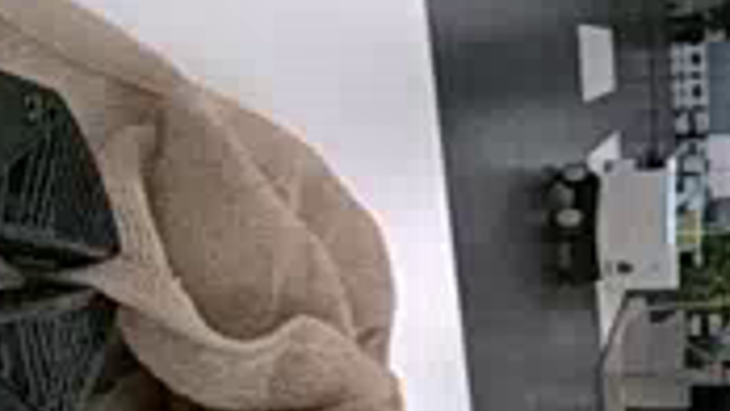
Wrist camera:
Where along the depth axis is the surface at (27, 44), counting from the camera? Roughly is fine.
About 264 mm
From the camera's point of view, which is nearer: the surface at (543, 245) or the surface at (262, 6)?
The surface at (262, 6)
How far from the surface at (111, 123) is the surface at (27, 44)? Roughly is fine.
About 35 mm
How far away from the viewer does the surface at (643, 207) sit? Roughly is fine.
About 5043 mm
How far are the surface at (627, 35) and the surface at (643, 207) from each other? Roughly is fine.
About 4838 mm
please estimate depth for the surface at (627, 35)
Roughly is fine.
About 9398 mm
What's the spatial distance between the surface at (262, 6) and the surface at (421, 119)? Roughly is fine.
About 178 mm
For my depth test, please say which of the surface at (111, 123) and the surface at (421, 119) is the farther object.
The surface at (421, 119)
